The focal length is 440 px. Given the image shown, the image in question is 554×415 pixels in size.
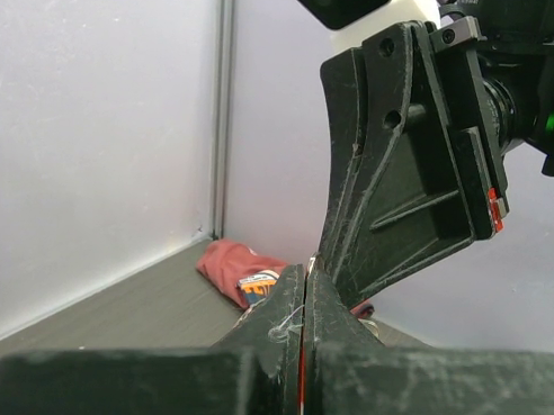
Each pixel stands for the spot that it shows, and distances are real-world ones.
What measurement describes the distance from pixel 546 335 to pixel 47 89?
2.902 ft

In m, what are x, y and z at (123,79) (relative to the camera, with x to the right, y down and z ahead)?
(-0.257, -0.215, 0.767)

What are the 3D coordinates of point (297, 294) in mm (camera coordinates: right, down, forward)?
(6, 23, 116)

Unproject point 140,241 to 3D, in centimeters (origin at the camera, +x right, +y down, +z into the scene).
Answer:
(-27.7, 7.0, 91.5)

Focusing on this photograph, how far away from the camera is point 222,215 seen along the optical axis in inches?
42.15

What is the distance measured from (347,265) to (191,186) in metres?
0.857

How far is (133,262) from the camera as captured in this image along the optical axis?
0.916 meters

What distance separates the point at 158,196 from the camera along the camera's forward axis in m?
0.916

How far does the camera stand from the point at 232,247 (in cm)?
96.6

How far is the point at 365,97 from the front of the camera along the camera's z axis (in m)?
0.195

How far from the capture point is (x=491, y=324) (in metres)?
0.758

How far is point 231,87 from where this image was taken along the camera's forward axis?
37.27 inches

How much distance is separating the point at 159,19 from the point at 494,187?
0.737 m

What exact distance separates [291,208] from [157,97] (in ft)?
1.125

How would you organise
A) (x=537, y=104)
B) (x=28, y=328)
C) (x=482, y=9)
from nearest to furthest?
(x=482, y=9)
(x=537, y=104)
(x=28, y=328)

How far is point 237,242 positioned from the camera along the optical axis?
1001 mm

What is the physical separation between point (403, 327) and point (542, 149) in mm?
679

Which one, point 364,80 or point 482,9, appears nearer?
point 364,80

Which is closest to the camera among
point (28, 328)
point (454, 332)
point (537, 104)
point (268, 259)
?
point (537, 104)

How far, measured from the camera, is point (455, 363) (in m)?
0.033

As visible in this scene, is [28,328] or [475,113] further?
[28,328]

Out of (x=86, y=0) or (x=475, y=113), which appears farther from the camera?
(x=86, y=0)

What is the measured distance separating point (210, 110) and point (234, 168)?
0.136 metres
